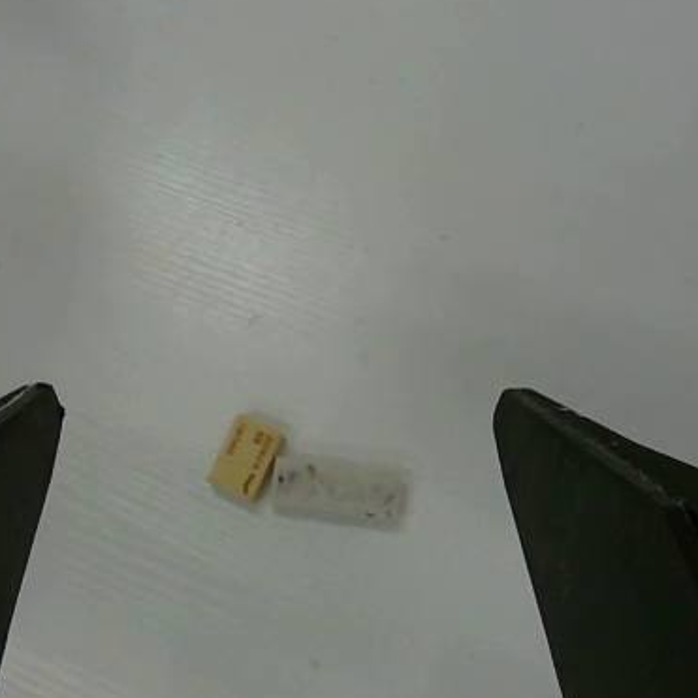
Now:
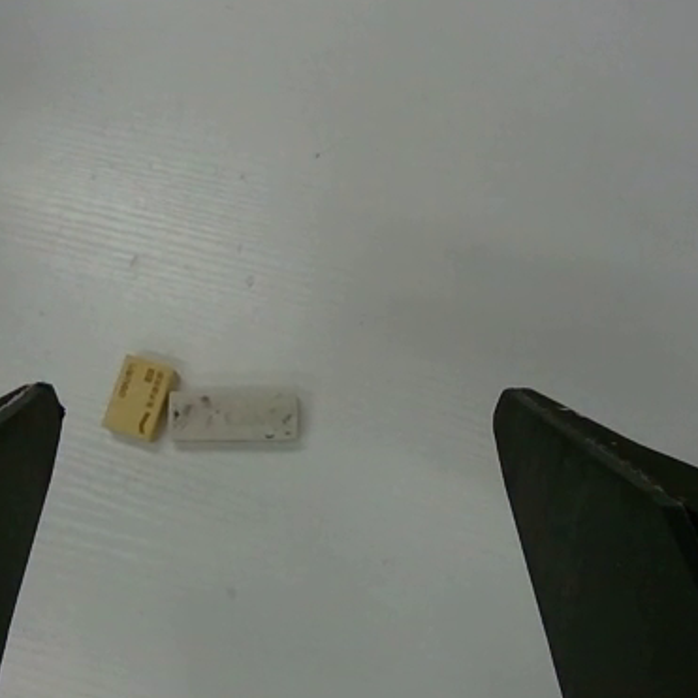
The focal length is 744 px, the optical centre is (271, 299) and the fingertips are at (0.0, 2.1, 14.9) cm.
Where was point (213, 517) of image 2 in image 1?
[306, 586]
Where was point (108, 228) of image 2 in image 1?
[230, 284]
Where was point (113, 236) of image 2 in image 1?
[235, 292]
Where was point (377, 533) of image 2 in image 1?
[468, 625]
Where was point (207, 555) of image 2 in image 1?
[296, 624]
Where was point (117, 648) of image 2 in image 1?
out of view
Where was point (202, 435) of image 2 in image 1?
[304, 504]
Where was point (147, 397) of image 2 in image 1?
[254, 459]
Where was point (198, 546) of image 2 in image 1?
[288, 613]
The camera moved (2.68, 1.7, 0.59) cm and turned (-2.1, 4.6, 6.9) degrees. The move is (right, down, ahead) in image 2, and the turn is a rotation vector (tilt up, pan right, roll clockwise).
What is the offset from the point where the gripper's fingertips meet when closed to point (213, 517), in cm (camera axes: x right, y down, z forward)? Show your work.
Same point in image 1: (306, 586)
Lens distortion: small
With the camera's turn undone = (306, 586) rotated by (2.1, -4.6, -6.9) degrees = (278, 552)
Parallax in x = 278 - 213 = 65 px
Pixels from centre = 278 - 271 = 7 px
Depth = (focal length * move right - pixels from centre * move ahead) / parallax = (744 * 2.68 - 7 * 0.59) / 65 = (1993.92 - 4.13) / 65 = 1989.79 / 65 = 30.6 cm
Right of the camera = (x - centre x) * depth / focal length = (213 - 271) * 30.6 / 744 = -2.4 cm
Down from the camera = (y - centre y) * depth / focal length = (517 - 299) * 30.6 / 744 = 9.0 cm
From the fingertips = (right, down, depth) - fingertips = (-2.4, 9.0, 30.6) - (0.0, 2.1, 14.9) = (-2.4, 6.9, 15.7) cm
Between the fingers? no
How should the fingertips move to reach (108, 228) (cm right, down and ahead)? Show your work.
Same point in image 1: (230, 284)
Lens distortion: small
With the camera's turn undone = (230, 284) rotated by (2.1, -4.6, -6.9) degrees = (167, 265)
Parallax in x = 167 - 108 = 59 px
Pixels from centre = 167 - 271 = -104 px
Depth = (focal length * move right - pixels from centre * move ahead) / parallax = (744 * 2.68 - (-104) * 0.59) / 59 = (1993.92 - (-61.36)) / 59 = 2055.28 / 59 = 34.8 cm
Right of the camera = (x - centre x) * depth / focal length = (108 - 271) * 34.8 / 744 = -7.6 cm
Down from the camera = (y - centre y) * depth / focal length = (228 - 299) * 34.8 / 744 = -3.3 cm
From the fingertips = (right, down, depth) - fingertips = (-7.6, -3.3, 34.8) - (0.0, 2.1, 14.9) = (-7.6, -5.4, 19.9) cm
Between the fingers? no
